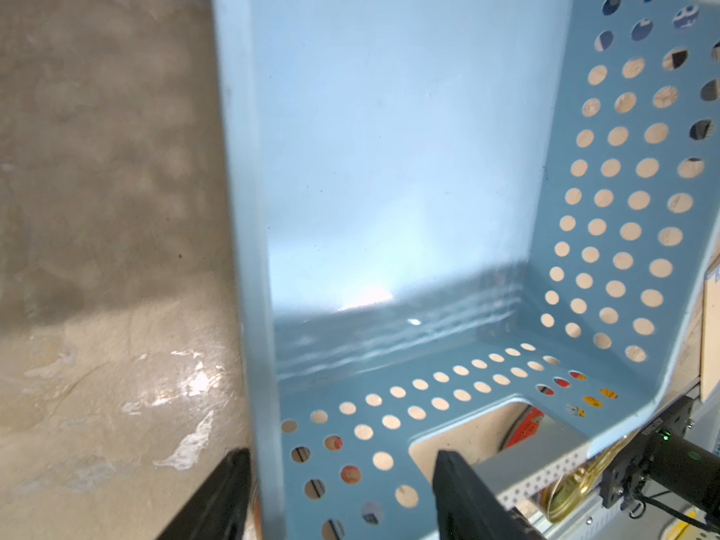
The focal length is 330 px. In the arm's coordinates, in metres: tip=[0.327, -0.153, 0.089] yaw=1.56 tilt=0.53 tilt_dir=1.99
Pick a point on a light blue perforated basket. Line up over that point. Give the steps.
Light blue perforated basket: at (475, 219)
Spot straight below the gripper: (281, 361)
Offset right in the picture ≈ 0.118 m
Offset up in the picture ≈ 0.058 m
Picture right, in the arm's axes = (cos(yaw), sin(yaw)) = (cos(1.56), sin(1.56)) = (0.011, 1.000)
Picture up, in the arm's axes = (-sin(yaw), cos(yaw)) = (-1.000, 0.011)
Move = offset right × picture right + offset up × picture up = 0.118 × (0.011, 1.000) + 0.058 × (-1.000, 0.011) = (-0.057, 0.119) m
Goal = tip + move = (0.327, -0.153) + (-0.057, 0.119) = (0.270, -0.034) m
Distance to move = √((-0.057)² + 0.119²) = 0.132 m
Already lined up (within 0.02 m)? 0.132 ≥ 0.02, so no
